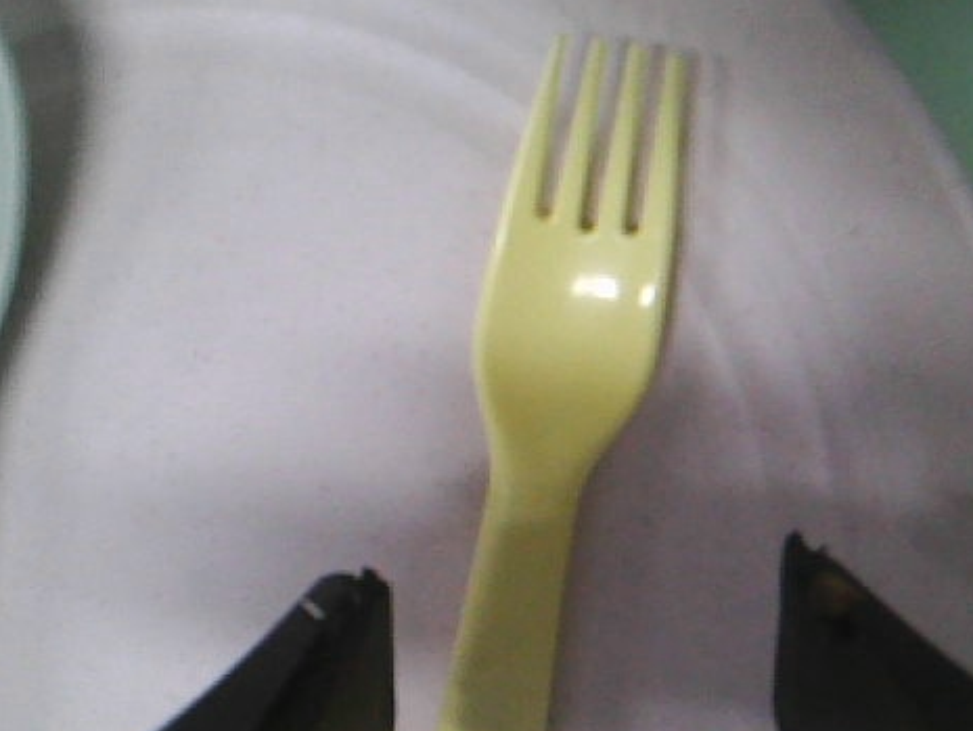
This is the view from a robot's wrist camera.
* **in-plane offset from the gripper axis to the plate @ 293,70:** 42 millimetres left, then 58 millimetres up
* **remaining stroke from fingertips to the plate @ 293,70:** 57 millimetres
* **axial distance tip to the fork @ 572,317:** 37 millimetres
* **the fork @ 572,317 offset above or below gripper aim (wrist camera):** 27 millimetres up
